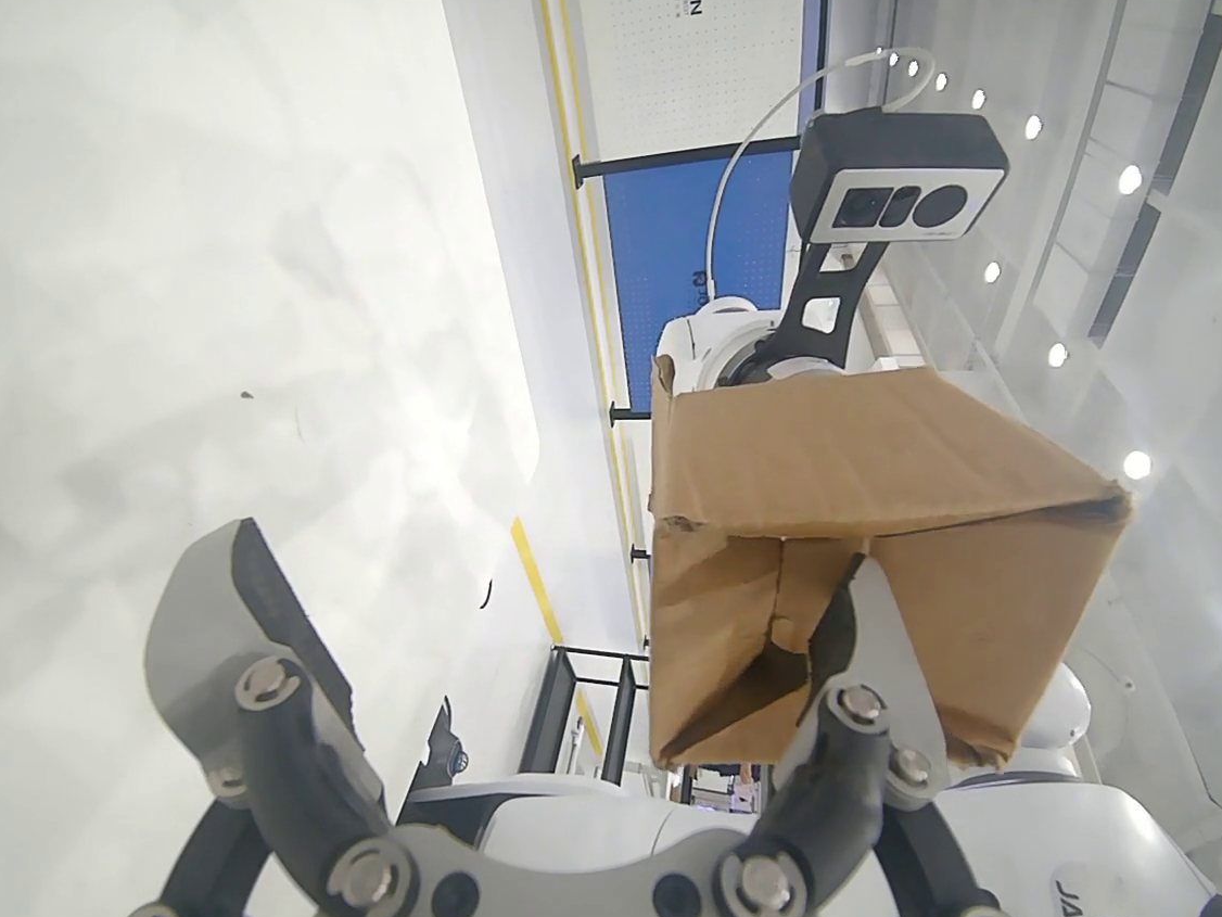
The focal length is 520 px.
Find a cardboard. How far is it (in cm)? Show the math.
Position in the image: (992, 534)
Edge pixels: (652, 561), (1107, 561)
Size in pixels = 1107 − 652 = 455 px
Physical size ≈ 8.7 cm
Depth = focal length × physical size / size in pixels = 520 × 8.7 / 455 = 9.9 cm
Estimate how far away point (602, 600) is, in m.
3.590
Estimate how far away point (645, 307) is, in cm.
309.0
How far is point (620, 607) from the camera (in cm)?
413.6
